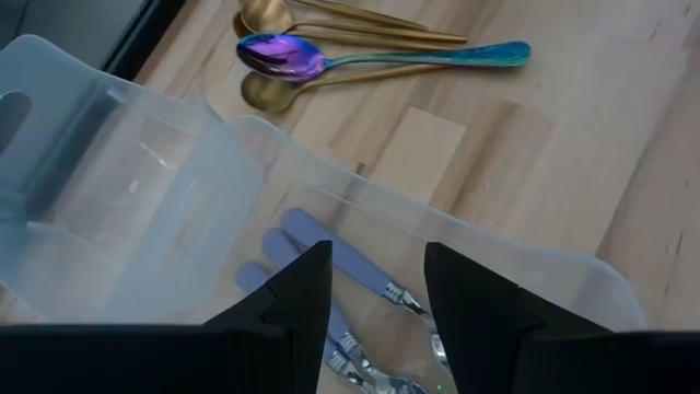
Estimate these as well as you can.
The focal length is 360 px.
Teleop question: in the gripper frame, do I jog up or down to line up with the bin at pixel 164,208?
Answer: down
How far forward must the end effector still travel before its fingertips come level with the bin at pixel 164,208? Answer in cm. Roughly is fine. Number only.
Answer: 16
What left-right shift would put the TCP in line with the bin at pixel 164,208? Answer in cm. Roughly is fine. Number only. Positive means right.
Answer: -16
